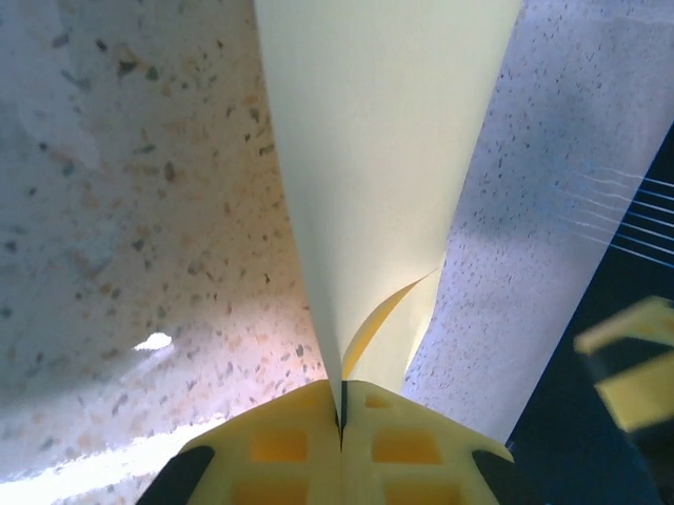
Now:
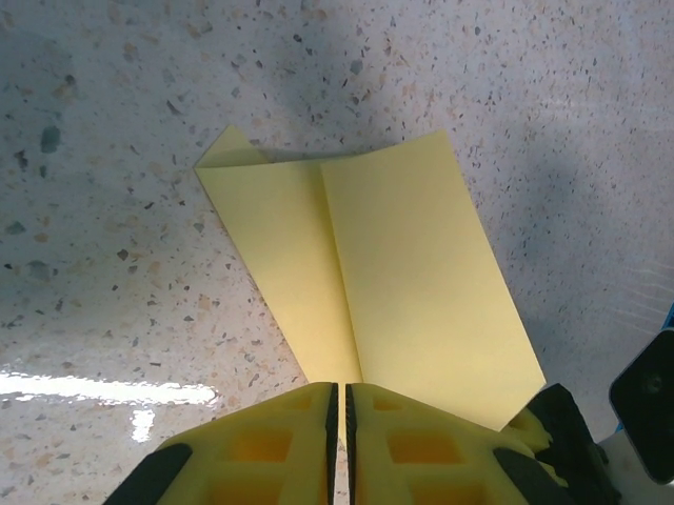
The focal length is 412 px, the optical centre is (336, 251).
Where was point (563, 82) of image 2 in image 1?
out of view
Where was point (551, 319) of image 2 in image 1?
[520, 245]
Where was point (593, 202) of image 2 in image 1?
[577, 106]
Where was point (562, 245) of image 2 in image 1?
[540, 161]
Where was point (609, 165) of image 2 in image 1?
[599, 58]
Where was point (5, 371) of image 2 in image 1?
out of view
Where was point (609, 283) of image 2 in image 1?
[578, 199]
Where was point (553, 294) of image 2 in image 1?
[525, 217]
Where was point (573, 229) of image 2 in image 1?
[553, 141]
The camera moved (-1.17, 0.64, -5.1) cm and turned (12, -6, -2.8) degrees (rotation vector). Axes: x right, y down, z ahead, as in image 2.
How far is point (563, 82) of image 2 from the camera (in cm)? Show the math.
Same point in image 1: out of view, so can't triangulate
Depth ≈ 20.8 cm
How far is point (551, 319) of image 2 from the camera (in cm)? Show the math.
Same point in image 1: (520, 245)
Lens distortion: small
Corrected for the turn = (520, 245) rotated by (-12, 6, 2.8) degrees = (577, 345)
Parallax in x = 577 − 551 = 26 px
Pixels from centre = 577 − 336 = 241 px
Depth = (focal length × move right − pixels from centre × move ahead) / parallax = (412 × (-1.17) − 241 × (-5.1)) / 26 = (-482.04 − (-1229.1)) / 26 = 747.06 / 26 = 28.7 cm
